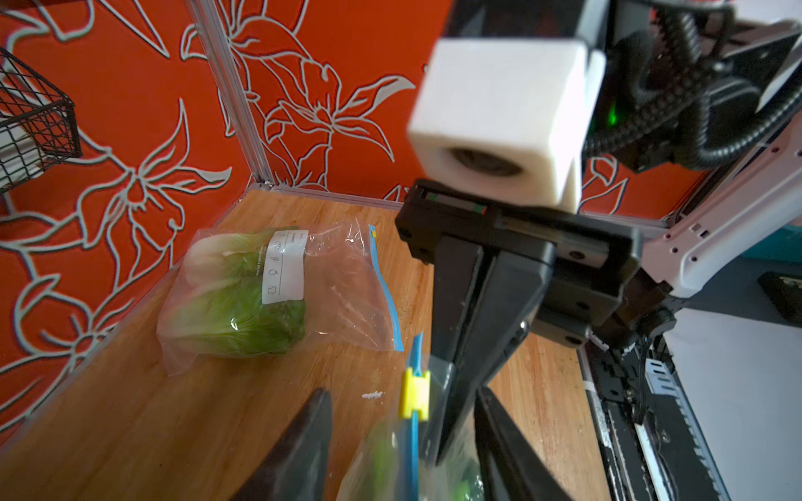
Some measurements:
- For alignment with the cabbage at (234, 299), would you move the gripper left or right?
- left
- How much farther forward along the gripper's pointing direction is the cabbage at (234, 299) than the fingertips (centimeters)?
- 24 cm
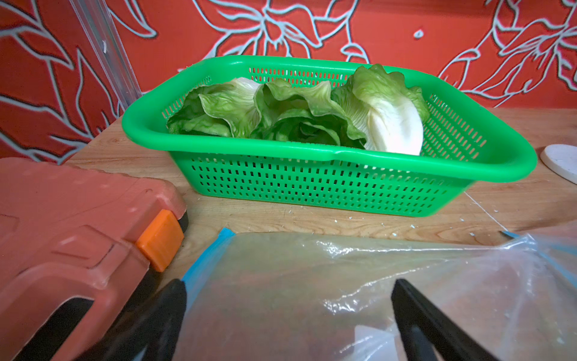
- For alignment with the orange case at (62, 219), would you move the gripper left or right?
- left
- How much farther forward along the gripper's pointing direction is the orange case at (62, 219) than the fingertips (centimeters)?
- 6 cm
